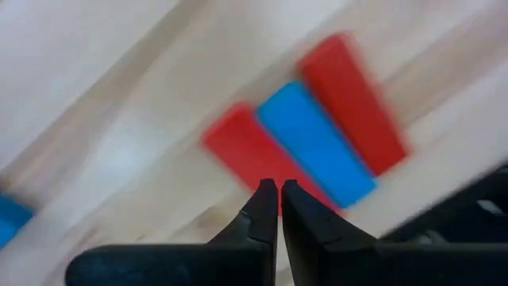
Does the red block @ column 334, row 78 fit in 4 cm of space side to side? yes
Can you estimate how wide the blue block @ column 294, row 117 actually is? 2.5 cm
